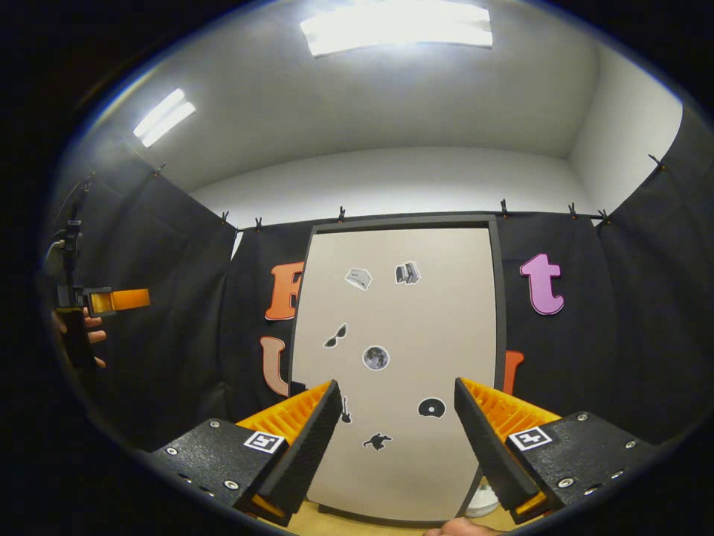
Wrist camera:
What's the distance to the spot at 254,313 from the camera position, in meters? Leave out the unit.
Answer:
0.951
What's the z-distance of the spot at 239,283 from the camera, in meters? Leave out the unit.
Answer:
1.024
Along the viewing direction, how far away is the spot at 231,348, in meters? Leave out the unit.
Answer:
0.907
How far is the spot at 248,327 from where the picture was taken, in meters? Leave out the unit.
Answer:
0.932
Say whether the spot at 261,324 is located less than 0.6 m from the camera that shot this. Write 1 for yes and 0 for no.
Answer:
0
